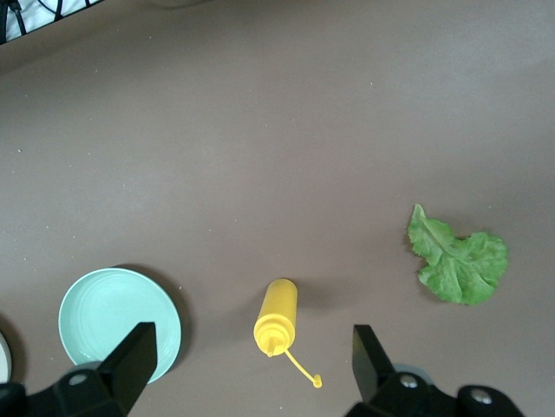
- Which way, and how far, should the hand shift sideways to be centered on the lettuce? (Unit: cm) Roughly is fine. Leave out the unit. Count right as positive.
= +28
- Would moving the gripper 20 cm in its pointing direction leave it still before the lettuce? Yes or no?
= Yes.
